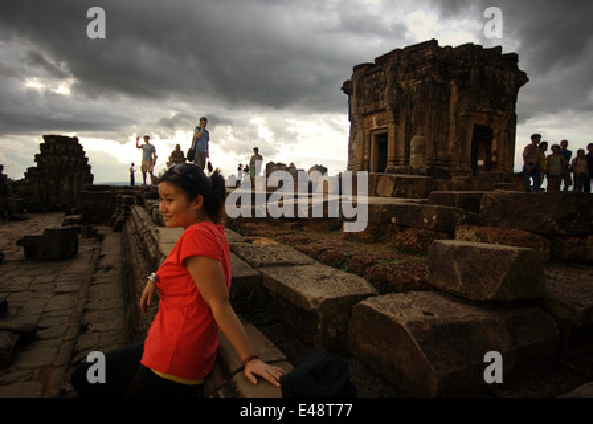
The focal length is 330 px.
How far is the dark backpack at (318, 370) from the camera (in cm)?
118.8
